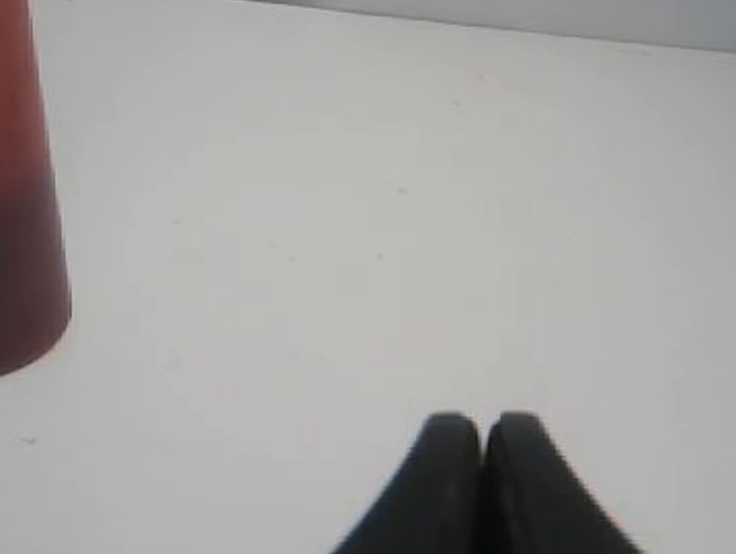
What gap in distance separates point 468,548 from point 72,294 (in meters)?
0.379

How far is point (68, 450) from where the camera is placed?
1.214 feet

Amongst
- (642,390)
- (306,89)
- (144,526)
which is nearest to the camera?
(144,526)

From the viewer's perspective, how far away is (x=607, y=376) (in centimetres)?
41.7

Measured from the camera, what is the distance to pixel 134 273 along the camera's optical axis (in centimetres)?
46.0

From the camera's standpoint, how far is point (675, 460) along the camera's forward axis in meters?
0.378

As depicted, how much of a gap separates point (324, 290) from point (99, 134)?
0.184 m

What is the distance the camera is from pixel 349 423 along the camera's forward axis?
0.387m

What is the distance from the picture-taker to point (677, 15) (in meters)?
0.709

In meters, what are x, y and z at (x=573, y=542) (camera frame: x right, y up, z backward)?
(0.017, -0.022, -0.085)

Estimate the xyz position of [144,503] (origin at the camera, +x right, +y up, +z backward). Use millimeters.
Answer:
(-74, -76, -351)

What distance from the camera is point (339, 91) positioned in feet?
2.065

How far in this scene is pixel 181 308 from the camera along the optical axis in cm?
44.1

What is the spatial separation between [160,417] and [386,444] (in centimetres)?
8.4

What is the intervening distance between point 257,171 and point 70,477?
224 millimetres

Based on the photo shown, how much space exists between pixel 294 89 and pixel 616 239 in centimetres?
23.1

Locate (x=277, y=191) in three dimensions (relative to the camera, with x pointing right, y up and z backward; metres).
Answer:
(-0.046, 0.044, -0.525)

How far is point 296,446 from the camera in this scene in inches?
14.83

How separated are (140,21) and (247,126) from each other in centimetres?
16.4

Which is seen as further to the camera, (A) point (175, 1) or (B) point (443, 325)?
(A) point (175, 1)

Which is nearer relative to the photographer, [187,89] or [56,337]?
[56,337]

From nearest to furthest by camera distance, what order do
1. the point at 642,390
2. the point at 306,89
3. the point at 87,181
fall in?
the point at 642,390 → the point at 87,181 → the point at 306,89
